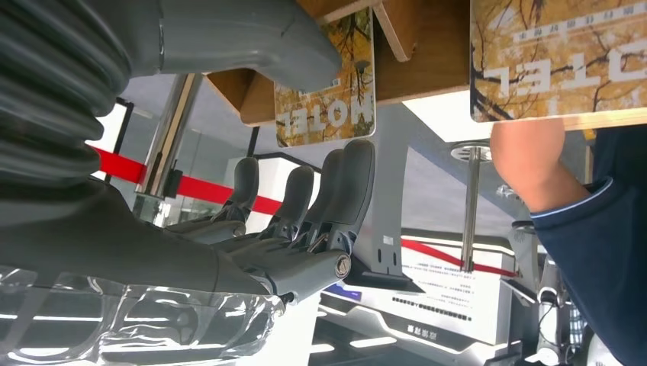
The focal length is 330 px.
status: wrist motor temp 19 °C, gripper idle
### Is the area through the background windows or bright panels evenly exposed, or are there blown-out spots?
Some blown-out bright spots

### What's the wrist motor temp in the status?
The wrist motor is at 19 °C.

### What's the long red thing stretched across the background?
A red barrier belt

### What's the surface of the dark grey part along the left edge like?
It has thick, rounded ridges like a bellows.

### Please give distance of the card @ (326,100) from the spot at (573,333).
165.4 centimeters.

